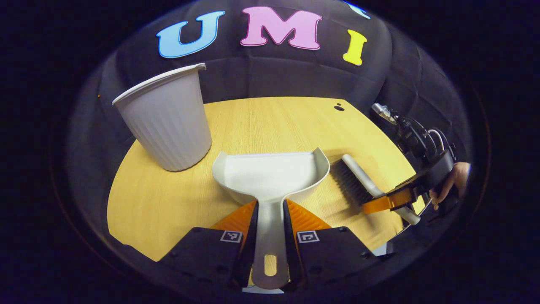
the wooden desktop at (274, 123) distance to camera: 342 millimetres
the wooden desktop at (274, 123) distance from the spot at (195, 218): 301 millimetres
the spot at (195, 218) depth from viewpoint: 170 millimetres
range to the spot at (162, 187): 198 millimetres
